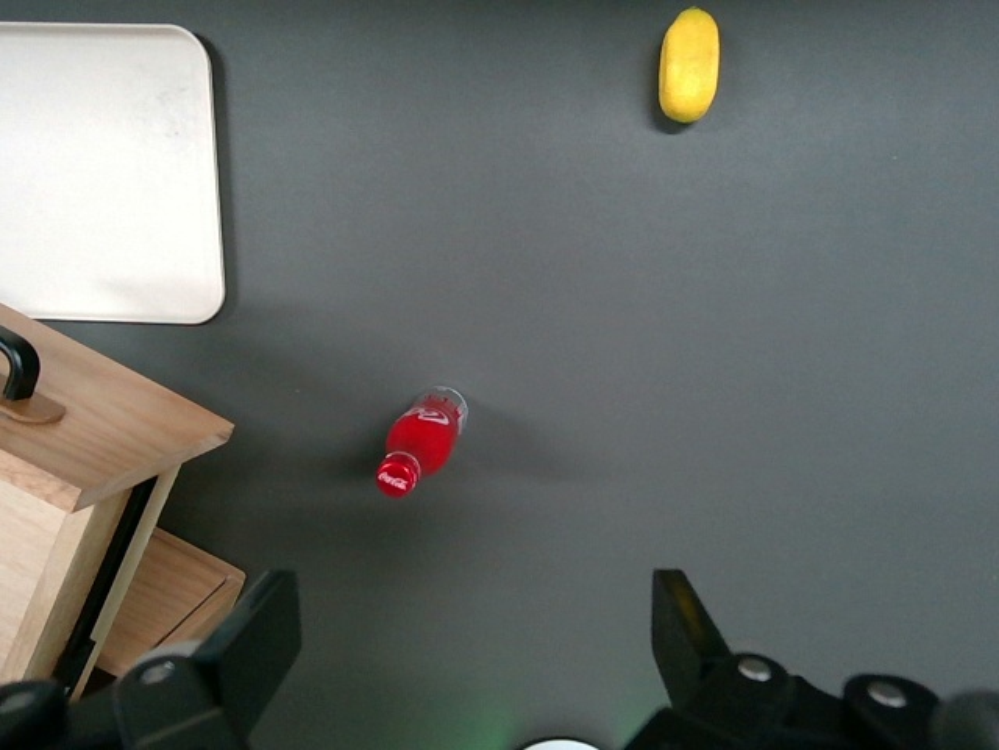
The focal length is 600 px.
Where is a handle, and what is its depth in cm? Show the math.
Position in the image: (25, 366)
Opposite edges: (19, 337), (23, 399)
Size in pixels = sqrt((23 - 19)^2 + (399 - 337)^2) = 62 px
Physical size ≈ 3.5 cm
Distance from the camera = focal length * physical size / size in pixels = 600 * 3.5 / 62 = 33.9 cm
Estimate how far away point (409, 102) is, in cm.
54.6
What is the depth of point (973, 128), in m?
0.530
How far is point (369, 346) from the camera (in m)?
0.590
